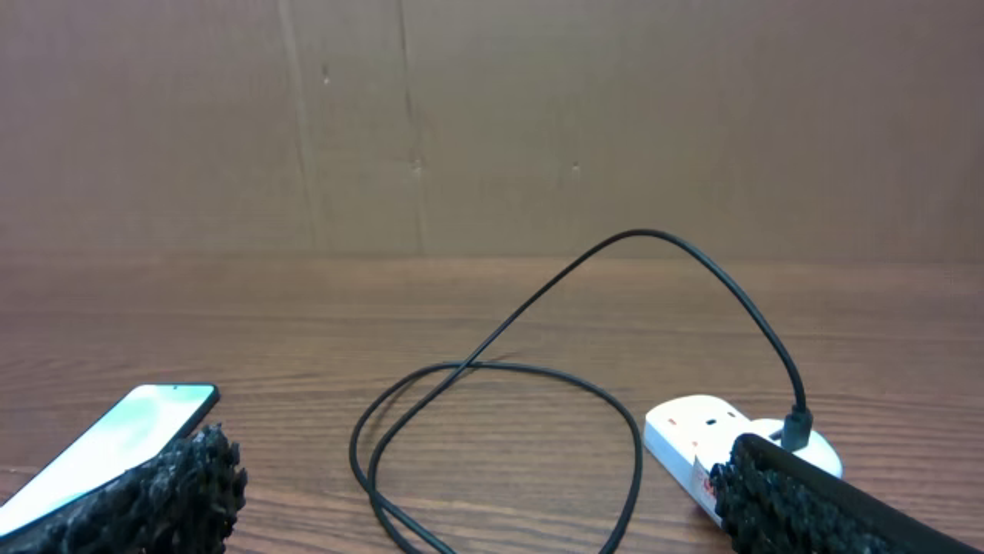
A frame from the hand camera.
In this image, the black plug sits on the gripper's right.
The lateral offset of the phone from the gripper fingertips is 255 millimetres to the left.
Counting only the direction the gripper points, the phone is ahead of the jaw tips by 230 millimetres.
